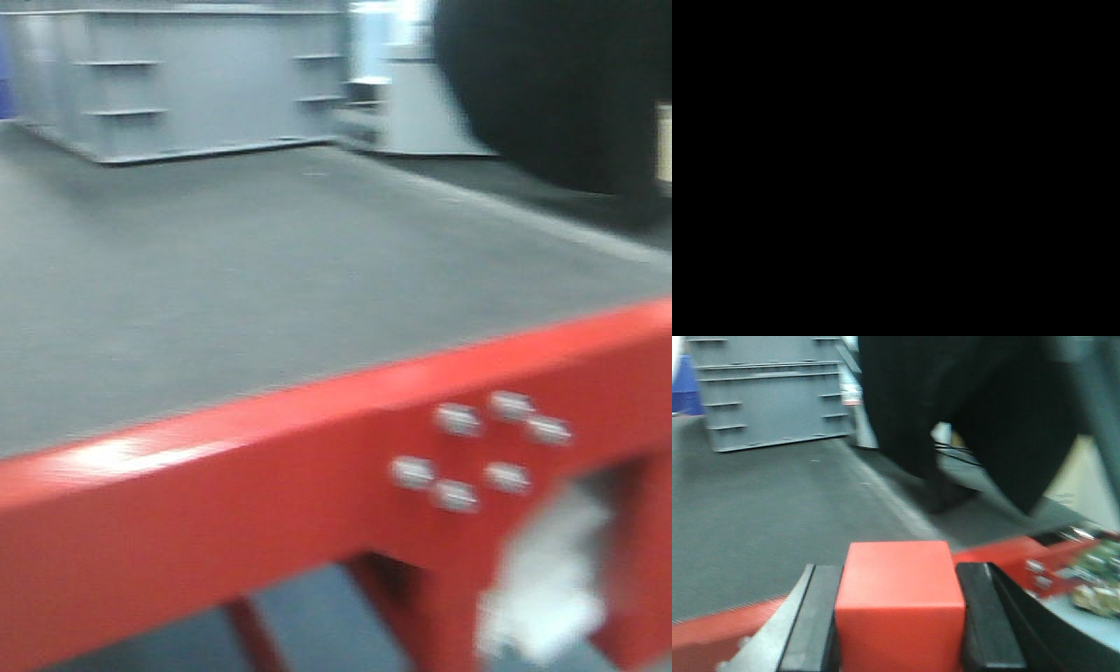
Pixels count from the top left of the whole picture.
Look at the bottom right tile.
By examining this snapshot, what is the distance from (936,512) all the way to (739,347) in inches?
29.96

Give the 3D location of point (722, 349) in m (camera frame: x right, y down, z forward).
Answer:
(-0.486, -0.400, 0.977)

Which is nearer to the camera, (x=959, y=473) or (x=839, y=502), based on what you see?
(x=839, y=502)

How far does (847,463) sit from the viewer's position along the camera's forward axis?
3.126ft

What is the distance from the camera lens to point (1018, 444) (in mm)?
586

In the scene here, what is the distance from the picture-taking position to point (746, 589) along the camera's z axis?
479 mm

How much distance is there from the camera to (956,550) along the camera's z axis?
567 mm

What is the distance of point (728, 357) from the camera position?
988 mm

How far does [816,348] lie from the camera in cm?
109.7

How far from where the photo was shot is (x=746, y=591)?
475 millimetres

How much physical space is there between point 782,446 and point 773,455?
0.09 m

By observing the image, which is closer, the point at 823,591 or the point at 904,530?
the point at 823,591

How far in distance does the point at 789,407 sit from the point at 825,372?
0.529 feet

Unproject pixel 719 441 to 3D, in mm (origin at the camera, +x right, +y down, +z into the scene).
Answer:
(-519, -149, 1032)

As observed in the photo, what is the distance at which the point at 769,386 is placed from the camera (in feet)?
3.45

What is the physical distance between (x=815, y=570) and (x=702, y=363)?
42.02 inches

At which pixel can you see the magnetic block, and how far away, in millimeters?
(900, 588), 91 millimeters

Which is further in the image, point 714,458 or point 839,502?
point 714,458
